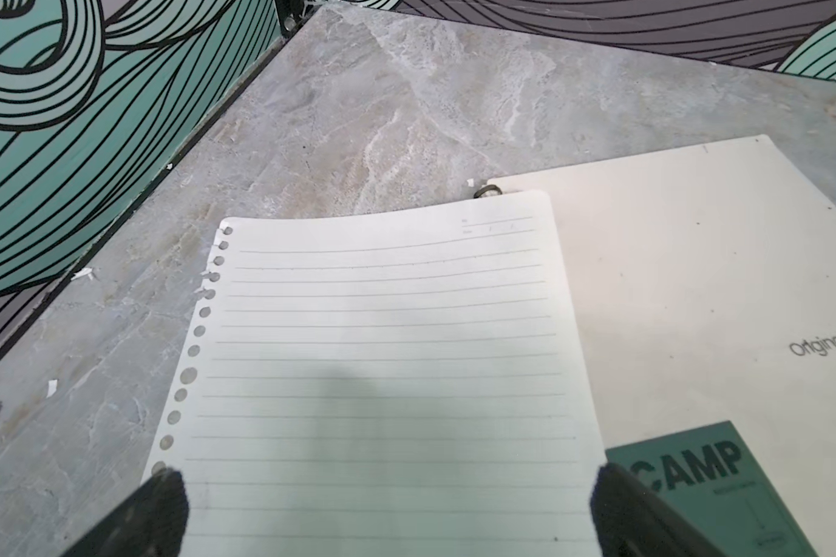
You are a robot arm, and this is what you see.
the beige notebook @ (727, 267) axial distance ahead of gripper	4.6 inches
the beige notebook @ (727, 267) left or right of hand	right
